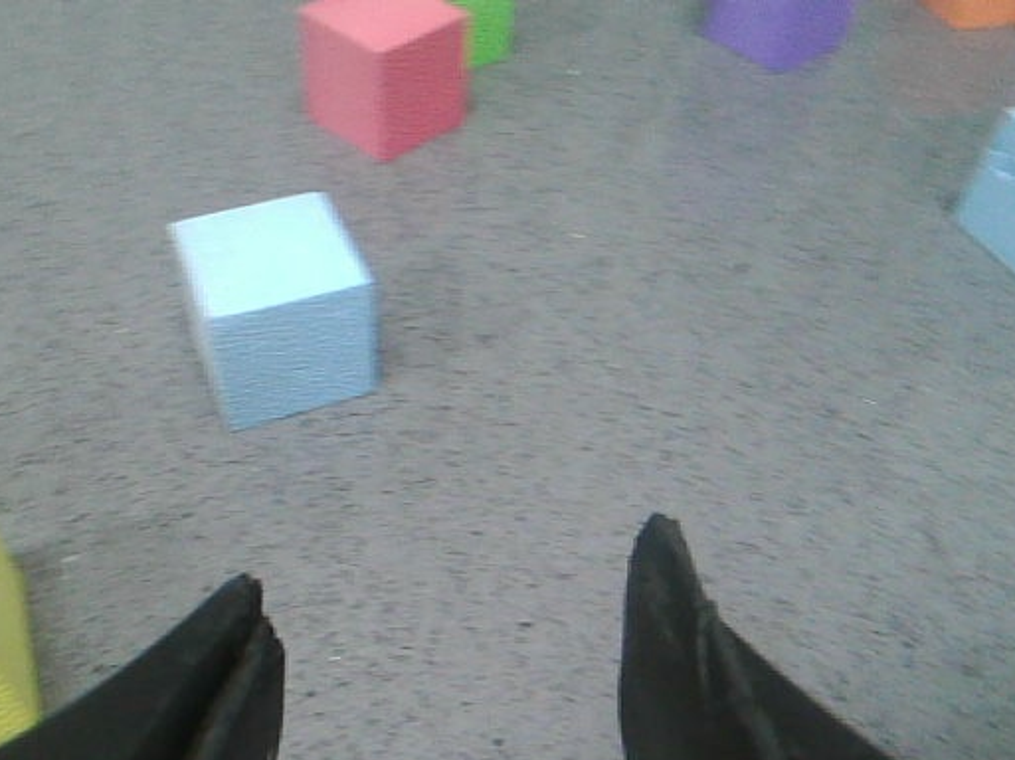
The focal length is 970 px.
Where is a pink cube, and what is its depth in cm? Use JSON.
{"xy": [384, 64], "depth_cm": 46.4}
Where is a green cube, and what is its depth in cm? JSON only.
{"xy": [491, 48], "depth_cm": 57.0}
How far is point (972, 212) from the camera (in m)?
0.47
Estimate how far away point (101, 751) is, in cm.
7.6
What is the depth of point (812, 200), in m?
0.49
